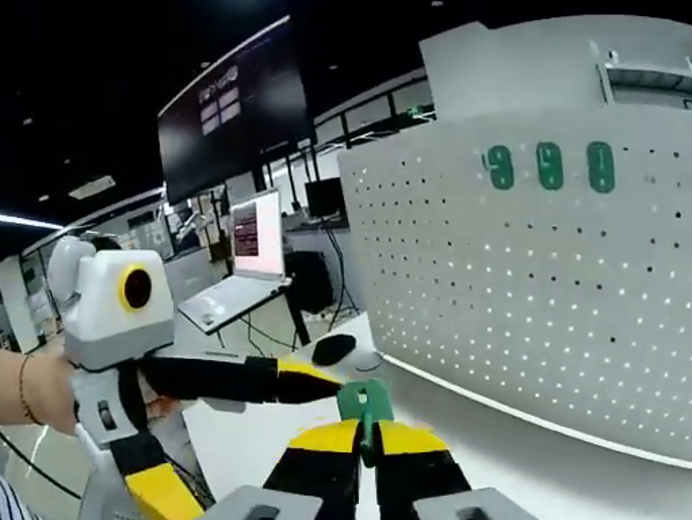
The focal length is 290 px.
Operator: Tell me how far into the scene the spot at pixel (377,92) sits, measured from the camera. A rough figure will do.
Robot: About 3.7 meters.
Operator: Tell me which of the spot at pixel (175,95) and the spot at pixel (420,327) sits nearer to the lens.
Robot: The spot at pixel (420,327).
Operator: The spot at pixel (327,240) is how far from the camera? A rough figure will do.
Robot: About 2.6 meters.
Operator: Camera-to-spot at pixel (129,202) range? A rough figure will do.
Robot: About 4.3 meters.
Operator: please estimate depth for the spot at pixel (321,159)
A rough figure will do.
Robot: About 4.9 meters.
Operator: What's the distance from my viewpoint to the spot at pixel (153,186)? A rough figure will do.
Robot: About 4.4 meters.
